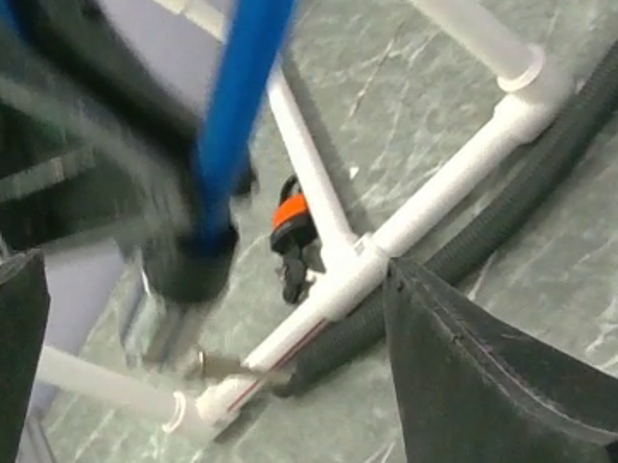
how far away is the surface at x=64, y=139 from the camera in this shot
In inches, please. 8 inches
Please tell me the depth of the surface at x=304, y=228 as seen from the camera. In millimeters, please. 640 millimeters
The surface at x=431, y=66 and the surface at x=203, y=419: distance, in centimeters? 35 centimeters
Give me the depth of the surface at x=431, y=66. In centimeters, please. 63 centimeters
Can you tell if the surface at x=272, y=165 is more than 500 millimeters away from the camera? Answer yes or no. Yes
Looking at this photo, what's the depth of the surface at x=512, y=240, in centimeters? 50 centimeters
